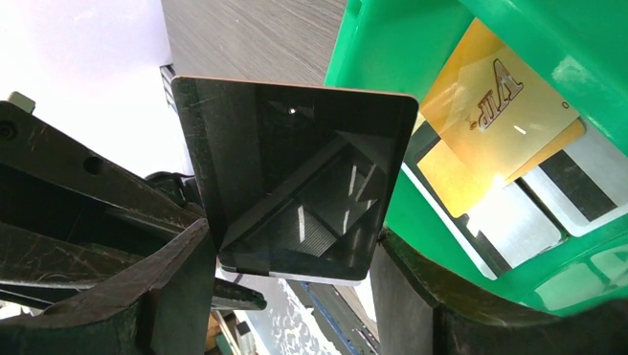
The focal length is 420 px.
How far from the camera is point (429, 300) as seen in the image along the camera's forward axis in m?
0.079

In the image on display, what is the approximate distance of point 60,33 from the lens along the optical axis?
2.064 ft

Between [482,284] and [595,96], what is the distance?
0.158 metres

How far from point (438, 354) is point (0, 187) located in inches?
6.48

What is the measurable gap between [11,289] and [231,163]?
0.118m

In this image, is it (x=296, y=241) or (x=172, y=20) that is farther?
(x=172, y=20)

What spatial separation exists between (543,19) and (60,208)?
17.5 centimetres

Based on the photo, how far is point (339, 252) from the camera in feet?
0.425

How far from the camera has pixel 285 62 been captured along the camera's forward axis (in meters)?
0.352

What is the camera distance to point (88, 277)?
14.8 cm

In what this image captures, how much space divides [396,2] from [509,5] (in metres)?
0.049

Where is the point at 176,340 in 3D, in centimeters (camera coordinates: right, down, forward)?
(-3.1, 3.7, 9.2)

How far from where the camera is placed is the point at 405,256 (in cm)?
10.7

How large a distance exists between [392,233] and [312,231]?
0.081 feet

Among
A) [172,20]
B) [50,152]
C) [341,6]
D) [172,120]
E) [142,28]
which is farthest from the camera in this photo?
[172,120]

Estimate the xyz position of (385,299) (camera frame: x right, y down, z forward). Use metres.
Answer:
(0.020, 0.034, 0.117)

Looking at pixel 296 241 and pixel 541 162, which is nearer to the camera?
pixel 296 241

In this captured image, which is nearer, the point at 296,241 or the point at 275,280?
the point at 296,241

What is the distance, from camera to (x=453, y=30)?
0.164 metres

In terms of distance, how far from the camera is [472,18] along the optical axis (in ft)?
0.538

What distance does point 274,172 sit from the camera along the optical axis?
0.108 m

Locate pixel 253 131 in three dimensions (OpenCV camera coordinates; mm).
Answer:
(-14, -11, 98)

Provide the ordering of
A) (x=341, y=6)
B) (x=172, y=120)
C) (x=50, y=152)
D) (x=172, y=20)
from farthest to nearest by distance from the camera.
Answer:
(x=172, y=120) > (x=172, y=20) > (x=341, y=6) > (x=50, y=152)
